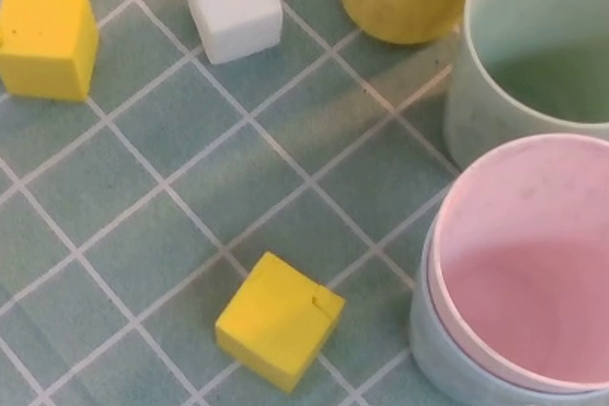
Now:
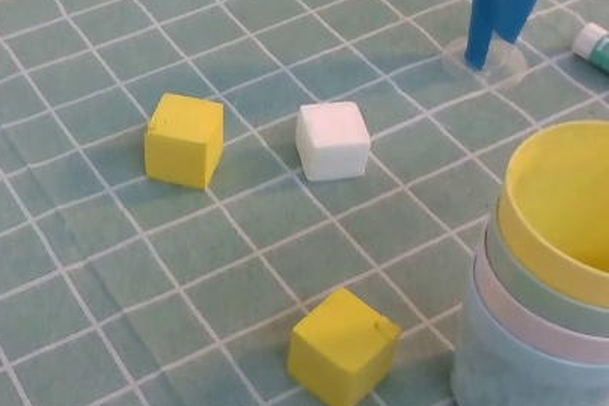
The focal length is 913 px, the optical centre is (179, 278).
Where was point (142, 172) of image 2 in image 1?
[3, 89]
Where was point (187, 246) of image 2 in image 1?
[77, 190]
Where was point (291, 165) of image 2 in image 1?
[188, 42]
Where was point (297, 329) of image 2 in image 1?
[222, 323]
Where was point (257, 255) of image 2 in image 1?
[163, 188]
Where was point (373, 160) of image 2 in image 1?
[290, 16]
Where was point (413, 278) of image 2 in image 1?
[354, 186]
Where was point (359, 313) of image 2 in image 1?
[292, 288]
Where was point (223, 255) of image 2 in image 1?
[122, 196]
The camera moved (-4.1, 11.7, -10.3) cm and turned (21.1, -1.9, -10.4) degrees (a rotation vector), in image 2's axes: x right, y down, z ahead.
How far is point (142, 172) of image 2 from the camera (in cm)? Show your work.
Same point in image 1: (3, 89)
Lens distortion: small
With the camera's turn undone = (3, 89) rotated by (-21.1, 1.9, 10.4) degrees = (42, 402)
Shift in y = 402 - 172 = 230 px
Pixels from centre = 402 - 278 = 124 px
Depth = (focal length · move down - pixels from centre · move ahead) / shift = (913 · 11.7 - 124 · (-10.3)) / 230 = (10682.1 - (-1277.2)) / 230 = 11959.3 / 230 = 52.0 cm
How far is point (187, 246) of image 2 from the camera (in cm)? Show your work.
Same point in image 1: (77, 190)
Lens distortion: small
With the camera's turn undone = (77, 190) rotated by (-21.1, 1.9, 10.4) degrees = (92, 516)
Shift in y = 516 - 246 = 270 px
Pixels from centre = 516 - 278 = 238 px
Depth = (focal length · move down - pixels from centre · move ahead) / shift = (913 · 11.7 - 238 · (-10.3)) / 270 = (10682.1 - (-2451.4)) / 270 = 13133.5 / 270 = 48.6 cm
